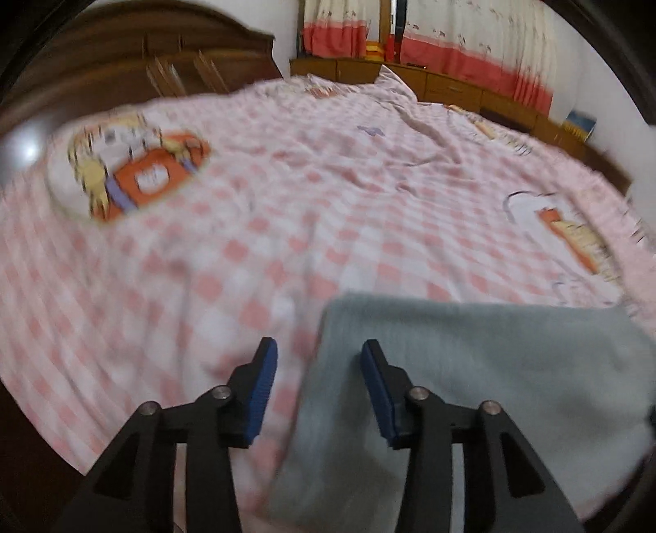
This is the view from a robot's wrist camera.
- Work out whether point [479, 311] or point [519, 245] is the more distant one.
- Point [519, 245].
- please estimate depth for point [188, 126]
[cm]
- Roughly 32 centimetres.
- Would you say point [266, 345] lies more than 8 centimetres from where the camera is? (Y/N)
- Y.
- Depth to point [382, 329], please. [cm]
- Roughly 13 centimetres.
